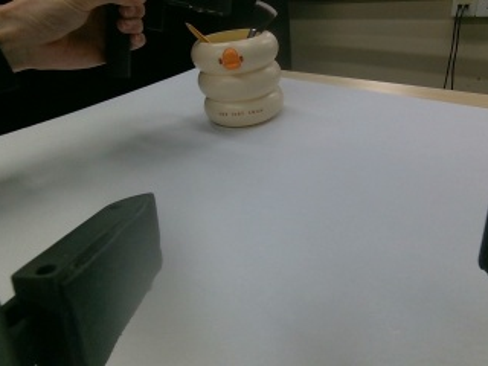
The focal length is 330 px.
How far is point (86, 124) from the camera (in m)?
0.48
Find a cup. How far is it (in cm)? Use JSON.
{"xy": [234, 58], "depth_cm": 35.3}
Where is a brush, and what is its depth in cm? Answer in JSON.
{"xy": [260, 19], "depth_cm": 39.3}
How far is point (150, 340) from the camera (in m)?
0.18
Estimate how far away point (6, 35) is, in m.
0.28
